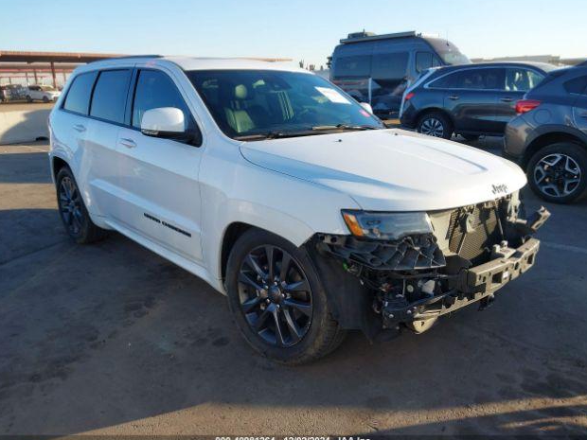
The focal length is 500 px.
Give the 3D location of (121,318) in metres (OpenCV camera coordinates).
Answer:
(-1.29, 0.74, 3.77)

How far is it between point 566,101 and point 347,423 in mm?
5417

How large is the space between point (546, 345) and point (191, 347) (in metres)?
2.33

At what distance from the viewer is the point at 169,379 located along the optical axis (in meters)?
3.02

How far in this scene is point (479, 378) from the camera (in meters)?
2.94

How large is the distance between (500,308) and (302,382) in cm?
170

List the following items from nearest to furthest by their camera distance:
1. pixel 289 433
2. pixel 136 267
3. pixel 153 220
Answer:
pixel 289 433, pixel 153 220, pixel 136 267

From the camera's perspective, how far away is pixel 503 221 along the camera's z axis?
3209mm

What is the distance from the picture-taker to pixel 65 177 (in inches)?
215

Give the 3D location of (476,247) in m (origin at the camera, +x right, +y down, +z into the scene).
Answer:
(1.10, 0.16, 2.98)

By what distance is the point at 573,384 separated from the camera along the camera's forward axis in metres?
2.85

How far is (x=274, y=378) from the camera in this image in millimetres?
3010

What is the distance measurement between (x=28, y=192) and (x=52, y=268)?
3.75 m

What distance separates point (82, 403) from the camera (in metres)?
2.83

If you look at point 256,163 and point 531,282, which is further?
point 531,282

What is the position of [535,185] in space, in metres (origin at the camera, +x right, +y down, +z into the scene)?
(3.21, -0.45, 6.60)

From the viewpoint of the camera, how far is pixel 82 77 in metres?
5.23

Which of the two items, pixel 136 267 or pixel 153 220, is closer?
pixel 153 220

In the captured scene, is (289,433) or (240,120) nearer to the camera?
(289,433)

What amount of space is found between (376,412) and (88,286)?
111 inches

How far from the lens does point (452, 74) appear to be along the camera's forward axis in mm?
10548

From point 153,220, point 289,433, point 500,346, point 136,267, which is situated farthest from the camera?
point 136,267

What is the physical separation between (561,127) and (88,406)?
19.8 feet
